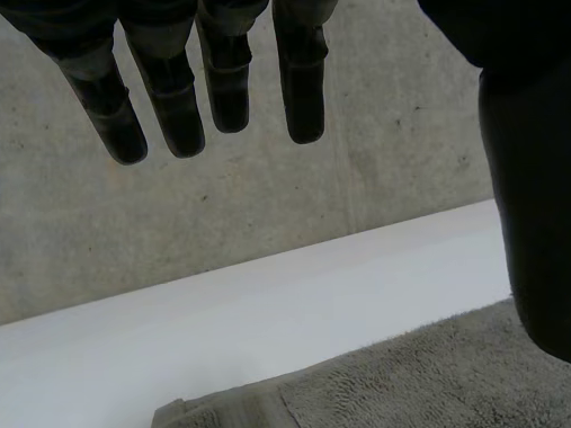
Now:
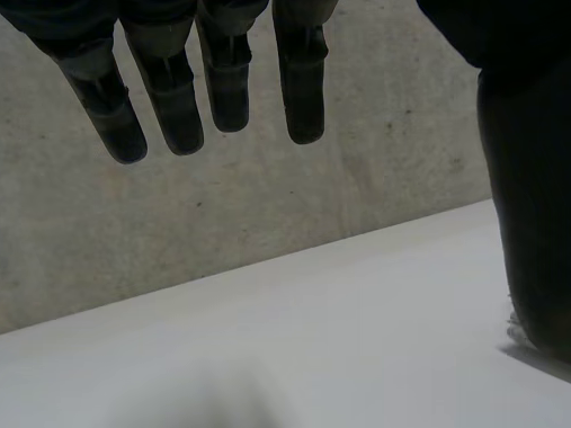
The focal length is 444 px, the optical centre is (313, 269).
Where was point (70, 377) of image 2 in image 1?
out of view
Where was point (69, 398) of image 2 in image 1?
out of view
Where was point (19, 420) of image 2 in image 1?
out of view
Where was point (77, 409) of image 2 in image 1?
out of view
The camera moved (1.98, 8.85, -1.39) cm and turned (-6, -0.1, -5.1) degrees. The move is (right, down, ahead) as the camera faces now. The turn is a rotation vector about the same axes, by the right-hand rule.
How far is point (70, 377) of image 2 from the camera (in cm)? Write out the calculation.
Match in image 1: out of view, so can't triangulate
Depth by eye: about 39.7 cm
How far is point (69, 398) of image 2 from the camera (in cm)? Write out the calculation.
Match in image 1: out of view, so can't triangulate
Depth by eye: about 36.5 cm
